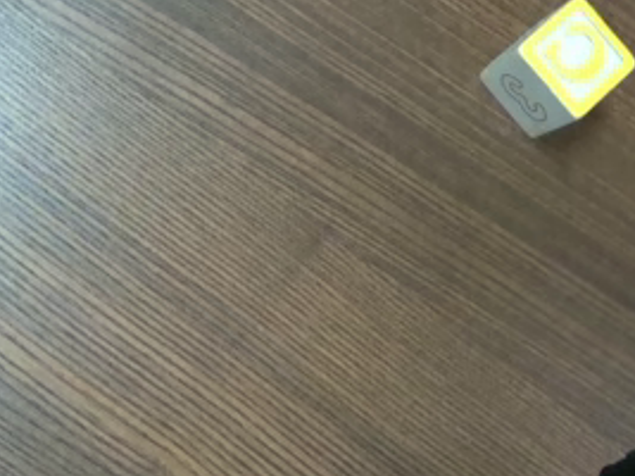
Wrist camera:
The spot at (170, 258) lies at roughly 25.0 centimeters from the camera.
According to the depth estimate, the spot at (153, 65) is 25.5 centimeters from the camera.
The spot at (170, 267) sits 24.9 centimeters from the camera.
